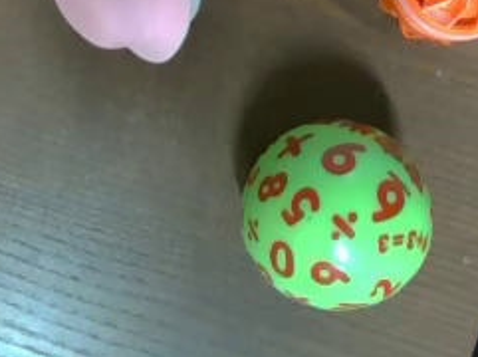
Hey, how wide's the green ball? Use centimeters. Tell me briefly.

Measured across, the green ball comes to 6 cm.

